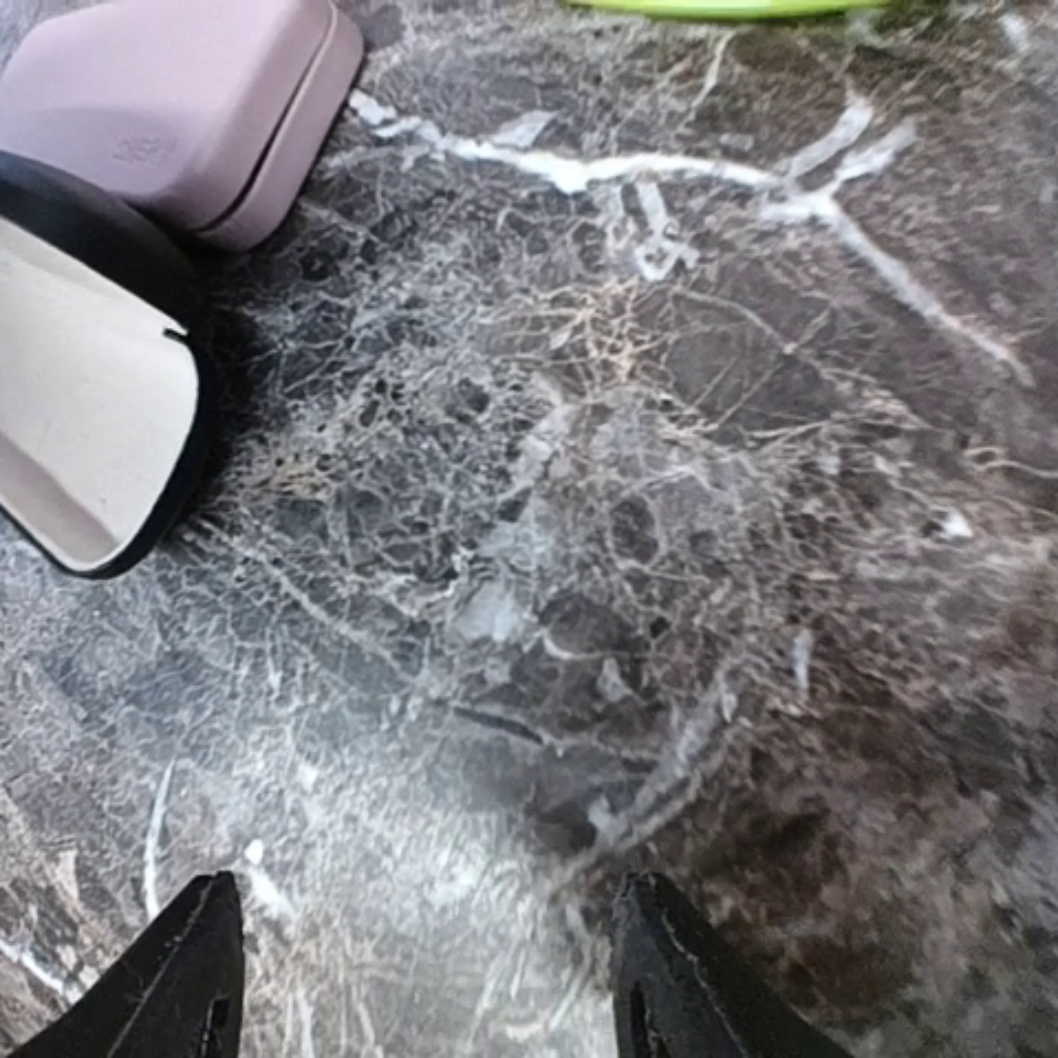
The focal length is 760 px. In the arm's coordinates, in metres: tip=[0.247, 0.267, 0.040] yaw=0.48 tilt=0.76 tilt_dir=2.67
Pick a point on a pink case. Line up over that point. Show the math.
Pink case: pixel (170, 100)
Where the gripper would land: (520, 856)
Error right in the picture: about -0.069 m
Error up in the picture: about 0.159 m
Picture right, in the arm's axes = (cos(yaw), sin(yaw)) = (cos(0.48), sin(0.48)) = (0.887, 0.462)
Picture up, in the arm's axes = (-sin(yaw), cos(yaw)) = (-0.462, 0.887)
Move = error right * picture right + error up * picture up = -0.069 * (0.887, 0.462) + 0.159 * (-0.462, 0.887) = (-0.135, 0.109) m
Goal = tip + move = (0.247, 0.267) + (-0.135, 0.109) = (0.112, 0.376) m
Length of the move = sqrt((-0.135)^2 + 0.109^2) = 0.174 m
Lined up already (within 0.02 m)? 0.174 >= 0.02, so no
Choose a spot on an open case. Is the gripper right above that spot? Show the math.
Open case: pixel (49, 408)
Where the gripper would land: (520, 856)
Error right in the picture: about -0.138 m
Error up in the picture: about 0.101 m
Picture right, in the arm's axes = (cos(yaw), sin(yaw)) = (cos(0.48), sin(0.48)) = (0.887, 0.462)
Picture up, in the arm's axes = (-sin(yaw), cos(yaw)) = (-0.462, 0.887)
Move = error right * picture right + error up * picture up = -0.138 * (0.887, 0.462) + 0.101 * (-0.462, 0.887) = (-0.169, 0.026) m
Goal = tip + move = (0.247, 0.267) + (-0.169, 0.026) = (0.078, 0.293) m
Length of the move = sqrt((-0.169)^2 + 0.026^2) = 0.171 m
Lined up (within 0.02 m)? 0.171 >= 0.02, so no
